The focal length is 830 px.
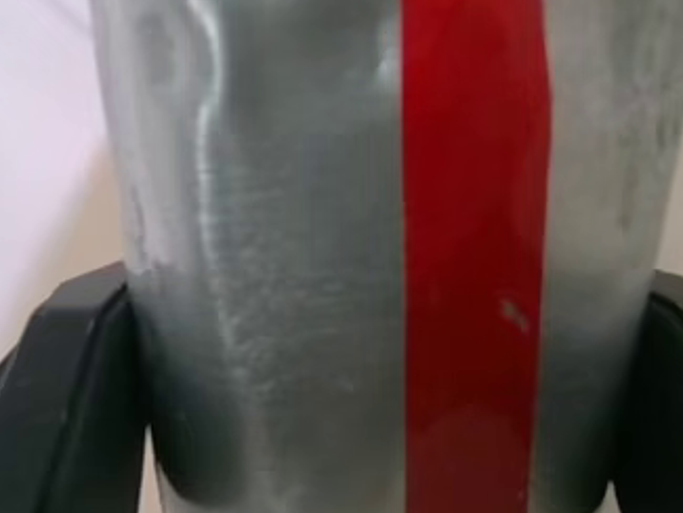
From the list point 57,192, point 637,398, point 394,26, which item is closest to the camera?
point 394,26

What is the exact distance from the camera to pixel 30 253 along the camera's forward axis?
523 mm

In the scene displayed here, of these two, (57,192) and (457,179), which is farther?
(57,192)

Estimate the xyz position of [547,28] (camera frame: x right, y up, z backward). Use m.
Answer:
(0.015, 0.017, -0.061)

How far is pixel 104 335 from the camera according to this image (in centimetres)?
7.6

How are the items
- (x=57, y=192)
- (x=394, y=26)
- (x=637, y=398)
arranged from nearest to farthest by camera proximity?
(x=394, y=26), (x=637, y=398), (x=57, y=192)

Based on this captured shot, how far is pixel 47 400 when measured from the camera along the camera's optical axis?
0.067 metres

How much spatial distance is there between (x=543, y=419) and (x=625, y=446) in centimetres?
1.8

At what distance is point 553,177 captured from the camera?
64 mm

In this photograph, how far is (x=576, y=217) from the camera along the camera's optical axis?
0.066 meters

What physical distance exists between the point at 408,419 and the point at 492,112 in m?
0.026

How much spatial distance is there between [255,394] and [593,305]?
0.096ft

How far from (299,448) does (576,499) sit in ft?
0.092

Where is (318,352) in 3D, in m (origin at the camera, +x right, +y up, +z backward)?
(-0.002, -0.008, -0.067)

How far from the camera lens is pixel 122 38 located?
6.5cm

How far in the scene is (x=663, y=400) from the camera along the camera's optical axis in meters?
0.078

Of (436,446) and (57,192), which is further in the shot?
(57,192)

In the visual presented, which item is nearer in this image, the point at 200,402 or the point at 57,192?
the point at 200,402

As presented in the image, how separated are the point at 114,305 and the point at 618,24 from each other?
2.00 inches

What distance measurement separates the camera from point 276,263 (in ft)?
0.211

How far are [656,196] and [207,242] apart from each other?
0.039 metres

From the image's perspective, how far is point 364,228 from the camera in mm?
63

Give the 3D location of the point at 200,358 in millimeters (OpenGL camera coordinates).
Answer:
(-12, -9, -71)
